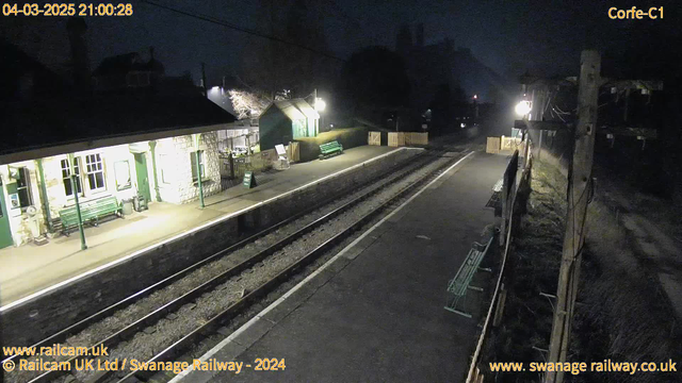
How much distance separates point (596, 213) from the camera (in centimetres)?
1306

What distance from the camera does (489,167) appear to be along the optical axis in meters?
23.8

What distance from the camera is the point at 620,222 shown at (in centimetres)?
1173

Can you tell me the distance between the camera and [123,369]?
7.09 meters

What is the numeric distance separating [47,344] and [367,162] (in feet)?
61.7

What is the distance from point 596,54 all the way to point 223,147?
2595 cm

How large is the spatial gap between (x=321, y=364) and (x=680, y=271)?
8287 mm

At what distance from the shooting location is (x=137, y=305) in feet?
30.5

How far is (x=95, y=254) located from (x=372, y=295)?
24.1 feet

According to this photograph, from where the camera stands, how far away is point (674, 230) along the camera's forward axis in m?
10.9

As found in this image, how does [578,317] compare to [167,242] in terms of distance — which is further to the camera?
[167,242]

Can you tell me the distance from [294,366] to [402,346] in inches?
76.5

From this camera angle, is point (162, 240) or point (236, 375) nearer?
point (236, 375)

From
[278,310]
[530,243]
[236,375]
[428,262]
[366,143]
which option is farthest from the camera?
[366,143]

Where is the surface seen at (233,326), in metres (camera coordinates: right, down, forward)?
(-2.29, 2.88, 8.27)

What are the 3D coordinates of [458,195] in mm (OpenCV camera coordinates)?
(5317, 168, 17469)

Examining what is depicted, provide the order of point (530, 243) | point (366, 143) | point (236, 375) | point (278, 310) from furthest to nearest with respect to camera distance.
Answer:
1. point (366, 143)
2. point (530, 243)
3. point (278, 310)
4. point (236, 375)

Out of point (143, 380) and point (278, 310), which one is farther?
point (278, 310)

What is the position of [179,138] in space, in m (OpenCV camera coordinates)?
(-6.01, -1.96, 14.41)

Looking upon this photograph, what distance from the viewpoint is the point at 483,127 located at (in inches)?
2336

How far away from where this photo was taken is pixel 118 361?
288 inches

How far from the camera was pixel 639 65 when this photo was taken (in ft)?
50.0

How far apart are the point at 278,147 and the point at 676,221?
57.7 ft
